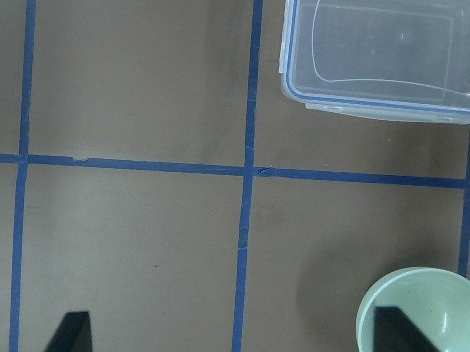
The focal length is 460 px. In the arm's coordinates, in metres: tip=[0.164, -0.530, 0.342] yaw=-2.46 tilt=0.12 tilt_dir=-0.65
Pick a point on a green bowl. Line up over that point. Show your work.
Green bowl: pixel (443, 302)
Where the gripper would land: (216, 212)
Gap right in the image ≈ 0.239 m
Gap up in the image ≈ -0.099 m
Image right, in the arm's axes = (cos(yaw), sin(yaw)) = (cos(-2.46), sin(-2.46)) = (-0.777, -0.630)
Image up, in the arm's axes = (-sin(yaw), cos(yaw)) = (0.630, -0.777)
Move = gap right · image right + gap up · image up = 0.239 · (-0.777, -0.630) + (-0.099) · (0.630, -0.777) = (-0.248, -0.074) m
Goal = tip + move = (0.164, -0.530) + (-0.248, -0.074) = (-0.084, -0.604) m
Length of the move = √((-0.248)² + (-0.074)²) = 0.259 m
Lined up before the move (within 0.02 m)? 0.259 ≥ 0.02, so no
